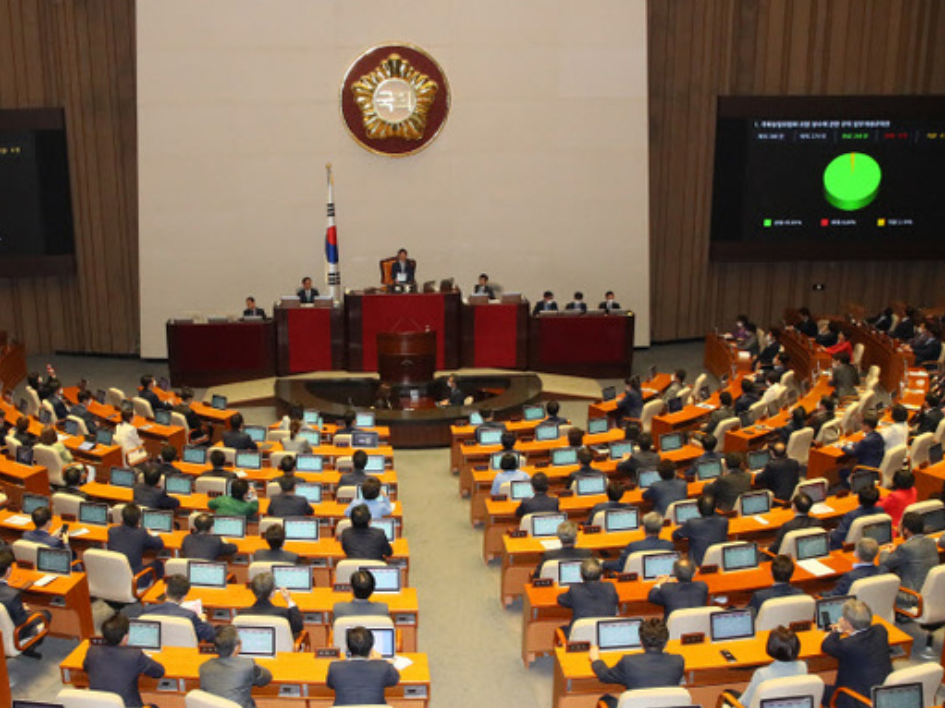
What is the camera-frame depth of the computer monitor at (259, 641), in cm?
777.7
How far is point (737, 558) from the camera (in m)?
9.234
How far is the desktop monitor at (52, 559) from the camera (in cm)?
960.2
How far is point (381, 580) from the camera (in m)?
8.945
